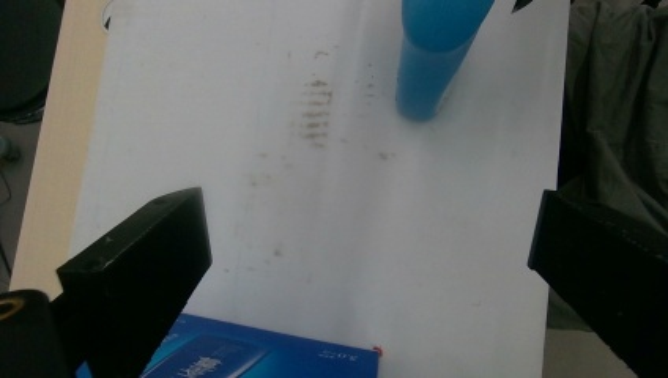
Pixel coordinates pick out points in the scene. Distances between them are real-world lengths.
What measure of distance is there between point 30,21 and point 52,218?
606 millimetres

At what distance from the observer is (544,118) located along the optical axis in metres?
0.327

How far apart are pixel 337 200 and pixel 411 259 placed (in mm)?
92

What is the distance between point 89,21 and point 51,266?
12.18 inches

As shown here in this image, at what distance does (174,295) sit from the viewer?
80 millimetres

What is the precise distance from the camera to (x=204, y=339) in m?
0.294

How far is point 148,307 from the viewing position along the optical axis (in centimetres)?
7.1

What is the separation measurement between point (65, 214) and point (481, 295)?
1.555 feet

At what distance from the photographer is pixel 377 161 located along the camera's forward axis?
0.344 meters

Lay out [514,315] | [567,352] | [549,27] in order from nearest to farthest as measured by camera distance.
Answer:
1. [514,315]
2. [549,27]
3. [567,352]

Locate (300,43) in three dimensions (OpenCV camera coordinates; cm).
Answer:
(-3.7, -15.8, 36.9)

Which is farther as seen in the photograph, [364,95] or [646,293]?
[364,95]

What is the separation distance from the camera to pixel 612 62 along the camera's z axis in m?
0.432

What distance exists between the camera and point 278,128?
362 millimetres

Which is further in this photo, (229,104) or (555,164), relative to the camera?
(229,104)

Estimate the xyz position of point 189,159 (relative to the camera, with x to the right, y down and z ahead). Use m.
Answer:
(-0.158, -0.032, 0.374)

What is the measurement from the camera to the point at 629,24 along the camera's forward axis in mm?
441

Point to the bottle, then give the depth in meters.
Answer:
[434, 54], 0.205 meters
